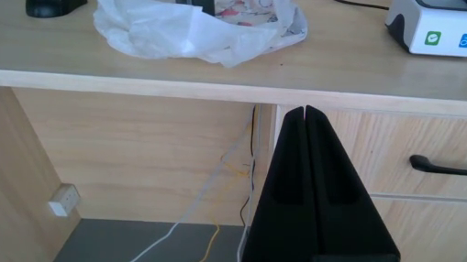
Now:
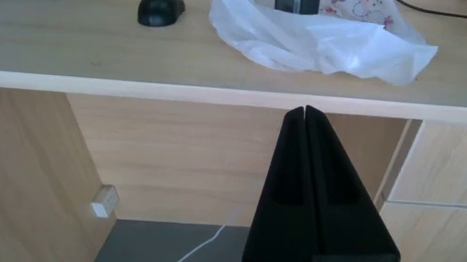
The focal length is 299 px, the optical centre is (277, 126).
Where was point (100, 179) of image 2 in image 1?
[59, 178]
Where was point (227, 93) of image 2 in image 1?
[73, 80]
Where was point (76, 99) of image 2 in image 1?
[25, 97]
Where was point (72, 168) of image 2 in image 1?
[23, 166]
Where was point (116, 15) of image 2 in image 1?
[13, 6]
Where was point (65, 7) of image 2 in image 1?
out of view
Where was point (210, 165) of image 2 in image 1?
[167, 163]
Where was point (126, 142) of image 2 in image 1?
[80, 140]
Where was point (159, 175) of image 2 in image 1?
[117, 173]
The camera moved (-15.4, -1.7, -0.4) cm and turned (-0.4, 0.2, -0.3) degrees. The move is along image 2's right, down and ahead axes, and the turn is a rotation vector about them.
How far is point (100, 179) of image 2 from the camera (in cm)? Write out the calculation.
Match in image 1: (59, 178)
Lens distortion: small
Corrected for the turn = (59, 178) rotated by (0.4, -0.2, 0.3) degrees = (57, 175)
Parallax in x = 57 - 100 = -43 px
Pixels from centre = 57 - 277 = -220 px
Depth = (focal length * move right - pixels from centre * move ahead) / parallax = (299 * (-15.4) - (-220) * (-0.4)) / (-43) = (-4604.6 - 88) / (-43) = -4692.6 / (-43) = 109.1 cm
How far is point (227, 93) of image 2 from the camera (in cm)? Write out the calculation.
Match in image 1: (73, 80)
Lens distortion: small
Corrected for the turn = (73, 80) rotated by (0.4, -0.2, 0.3) degrees = (71, 77)
Parallax in x = 71 - 227 = -156 px
Pixels from centre = 71 - 277 = -206 px
Depth = (focal length * move right - pixels from centre * move ahead) / parallax = (299 * (-15.4) - (-206) * (-0.4)) / (-156) = (-4604.6 - 82.4) / (-156) = -4687 / (-156) = 30.0 cm
